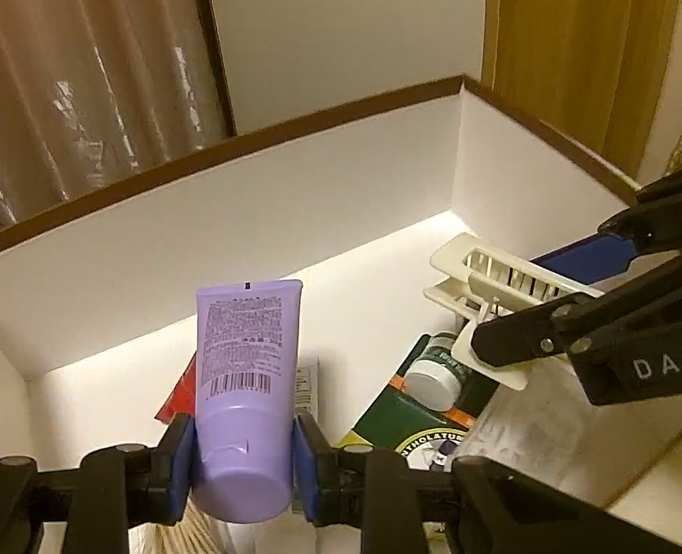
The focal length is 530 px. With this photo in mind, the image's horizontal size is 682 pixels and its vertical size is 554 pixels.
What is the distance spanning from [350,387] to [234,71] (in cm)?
100.0

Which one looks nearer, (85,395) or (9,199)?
(85,395)

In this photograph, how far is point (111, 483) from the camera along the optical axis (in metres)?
0.081

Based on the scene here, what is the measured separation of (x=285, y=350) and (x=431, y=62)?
0.512 meters

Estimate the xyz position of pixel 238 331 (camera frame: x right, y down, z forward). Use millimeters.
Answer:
(-34, 18, 170)

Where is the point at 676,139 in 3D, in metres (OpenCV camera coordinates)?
(0.587, -0.234, 0.748)

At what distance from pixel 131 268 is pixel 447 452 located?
0.206 metres

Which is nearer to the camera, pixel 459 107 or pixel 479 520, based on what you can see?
pixel 479 520

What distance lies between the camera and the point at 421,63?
23.49 inches

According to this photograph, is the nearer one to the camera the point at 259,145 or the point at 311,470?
the point at 311,470

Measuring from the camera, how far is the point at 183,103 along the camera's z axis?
1177mm

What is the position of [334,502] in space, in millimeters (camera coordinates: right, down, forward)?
(0, 46, 100)

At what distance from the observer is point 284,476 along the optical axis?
127 millimetres

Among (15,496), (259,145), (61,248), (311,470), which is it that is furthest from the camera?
(259,145)

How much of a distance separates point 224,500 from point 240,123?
1217mm

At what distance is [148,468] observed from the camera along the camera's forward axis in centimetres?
10.2

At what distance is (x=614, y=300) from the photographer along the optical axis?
142mm

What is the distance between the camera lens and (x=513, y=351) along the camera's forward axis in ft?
0.613

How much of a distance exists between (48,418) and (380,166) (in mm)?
267

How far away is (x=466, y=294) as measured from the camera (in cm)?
22.1

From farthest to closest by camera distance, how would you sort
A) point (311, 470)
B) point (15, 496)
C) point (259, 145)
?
point (259, 145)
point (311, 470)
point (15, 496)

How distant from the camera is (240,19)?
0.955 meters

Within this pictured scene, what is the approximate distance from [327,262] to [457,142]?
127 millimetres
